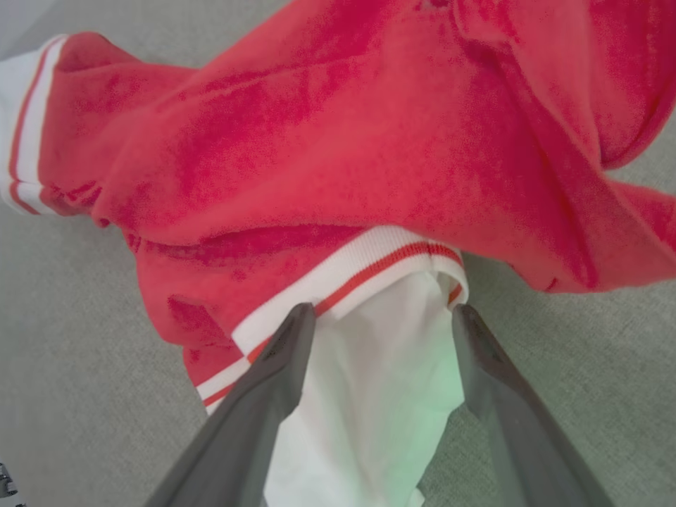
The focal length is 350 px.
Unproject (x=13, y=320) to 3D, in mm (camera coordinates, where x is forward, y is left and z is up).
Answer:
(231, 198, -41)

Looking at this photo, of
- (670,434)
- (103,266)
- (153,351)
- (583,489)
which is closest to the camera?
(583,489)

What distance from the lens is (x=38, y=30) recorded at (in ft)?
1.118

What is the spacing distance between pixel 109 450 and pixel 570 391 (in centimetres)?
22.2

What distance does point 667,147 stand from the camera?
0.543ft

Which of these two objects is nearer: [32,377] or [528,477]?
[528,477]

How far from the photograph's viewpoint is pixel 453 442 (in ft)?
0.470

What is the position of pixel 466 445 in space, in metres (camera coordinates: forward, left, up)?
(0.142, -0.054, -0.081)

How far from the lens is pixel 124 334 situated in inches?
7.96

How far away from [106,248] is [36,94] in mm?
87

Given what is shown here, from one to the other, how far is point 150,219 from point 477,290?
14.3 centimetres

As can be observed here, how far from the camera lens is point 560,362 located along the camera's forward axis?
14.2cm

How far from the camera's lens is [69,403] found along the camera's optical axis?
0.201 metres

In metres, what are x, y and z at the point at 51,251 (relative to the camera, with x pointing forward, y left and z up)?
(0.237, 0.179, 0.002)

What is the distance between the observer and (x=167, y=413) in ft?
0.596

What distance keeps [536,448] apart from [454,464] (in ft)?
0.316

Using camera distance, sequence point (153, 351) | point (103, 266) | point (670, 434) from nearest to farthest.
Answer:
point (670, 434) < point (153, 351) < point (103, 266)

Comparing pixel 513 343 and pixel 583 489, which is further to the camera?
pixel 513 343

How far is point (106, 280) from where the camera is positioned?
0.217 metres

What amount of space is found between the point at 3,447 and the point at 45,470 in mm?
36

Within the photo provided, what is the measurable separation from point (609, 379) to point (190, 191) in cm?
19.0

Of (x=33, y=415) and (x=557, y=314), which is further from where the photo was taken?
(x=33, y=415)

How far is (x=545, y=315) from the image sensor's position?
14.9 centimetres
